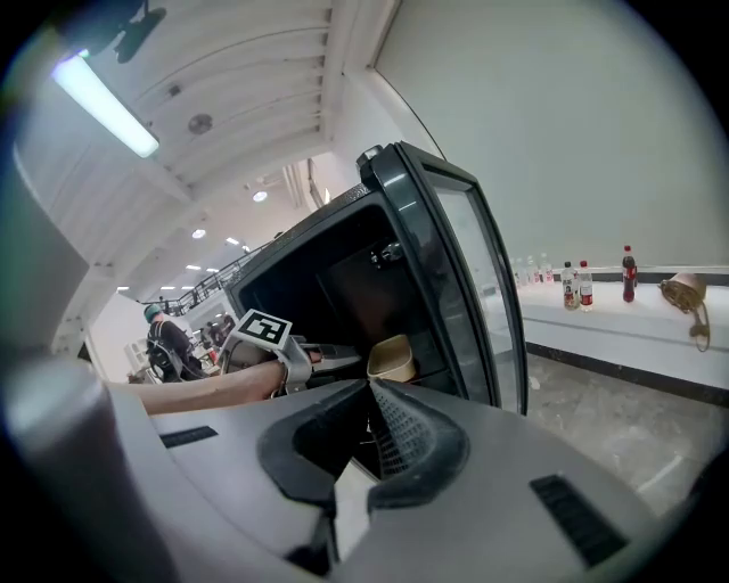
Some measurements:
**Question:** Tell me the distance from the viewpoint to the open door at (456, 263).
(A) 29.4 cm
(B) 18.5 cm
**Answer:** (B) 18.5 cm

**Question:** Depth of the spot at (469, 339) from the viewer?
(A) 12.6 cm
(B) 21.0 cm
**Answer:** (B) 21.0 cm

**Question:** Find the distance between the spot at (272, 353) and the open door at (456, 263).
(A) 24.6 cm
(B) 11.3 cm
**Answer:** (A) 24.6 cm

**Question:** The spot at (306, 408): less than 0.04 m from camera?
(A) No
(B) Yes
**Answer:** (A) No

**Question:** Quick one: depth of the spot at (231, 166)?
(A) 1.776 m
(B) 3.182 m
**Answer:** (A) 1.776 m

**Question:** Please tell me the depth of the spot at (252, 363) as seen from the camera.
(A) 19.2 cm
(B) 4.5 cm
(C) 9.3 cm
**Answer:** (A) 19.2 cm

